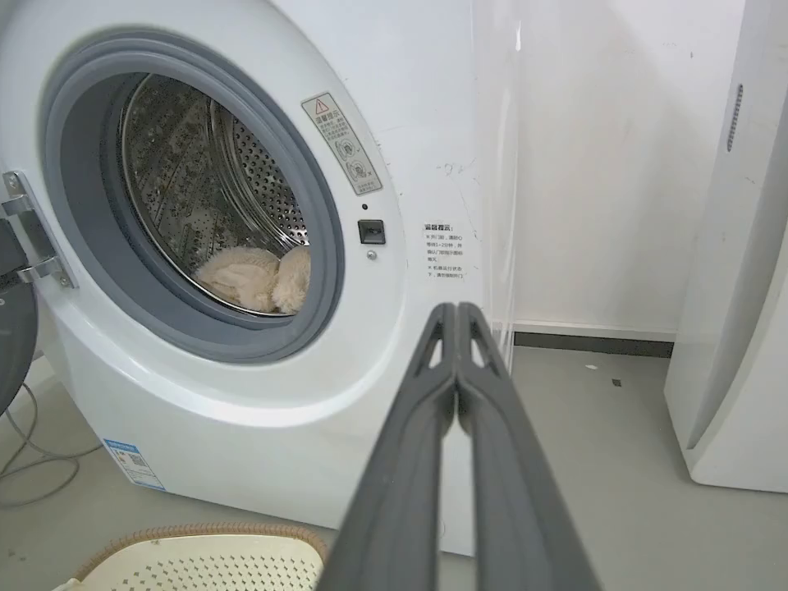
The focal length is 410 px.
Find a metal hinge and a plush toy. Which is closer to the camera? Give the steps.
Metal hinge: at (18, 208), depth ≈ 41.8 cm
Plush toy: at (237, 273), depth ≈ 56.9 cm
Depths: 41.8 < 56.9
Closer to the camera: metal hinge
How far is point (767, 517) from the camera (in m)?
0.58
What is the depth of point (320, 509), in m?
0.56
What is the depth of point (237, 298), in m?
0.56
